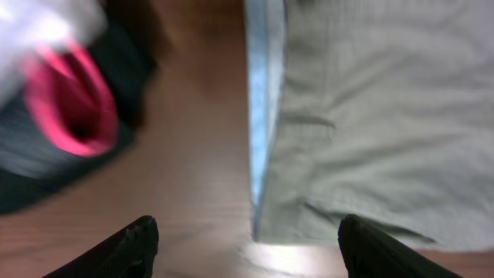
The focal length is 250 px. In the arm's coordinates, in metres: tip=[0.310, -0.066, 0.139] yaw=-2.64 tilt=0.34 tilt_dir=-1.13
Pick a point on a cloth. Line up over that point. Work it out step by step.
Cloth: pixel (381, 157)
Spot straight below the gripper: (244, 157)
Offset right in the image ≈ 0.134 m
Offset up in the image ≈ 0.001 m
Image right, in the arm's axes = (cos(yaw), sin(yaw)) = (cos(-2.64), sin(-2.64)) = (-0.877, -0.481)
Image up, in the arm's axes = (-sin(yaw), cos(yaw)) = (0.481, -0.877)
Move = offset right · image right + offset up · image up = 0.134 · (-0.877, -0.481) + 0.001 · (0.481, -0.877) = (-0.117, -0.065) m
Target = tip + move = (0.310, -0.066) + (-0.117, -0.065) = (0.193, -0.131) m
Length of the move = √((-0.117)² + (-0.065)²) = 0.134 m
Lined up already (within 0.02 m)? 0.134 ≥ 0.02, so no
